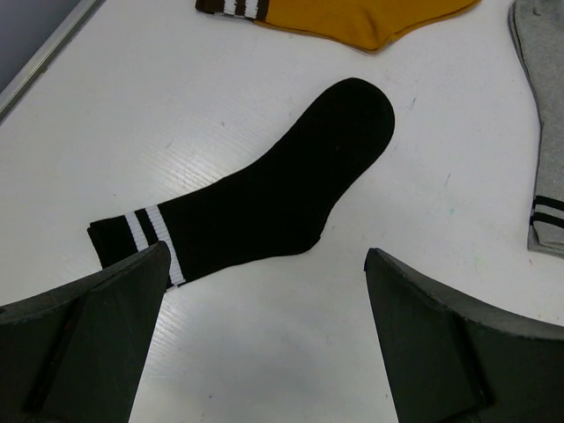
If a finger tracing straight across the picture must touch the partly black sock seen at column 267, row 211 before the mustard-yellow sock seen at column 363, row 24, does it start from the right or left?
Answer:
left
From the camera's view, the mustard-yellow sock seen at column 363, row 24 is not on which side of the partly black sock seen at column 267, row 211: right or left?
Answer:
left
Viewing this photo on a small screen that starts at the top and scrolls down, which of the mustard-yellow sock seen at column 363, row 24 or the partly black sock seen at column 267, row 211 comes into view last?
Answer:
the partly black sock
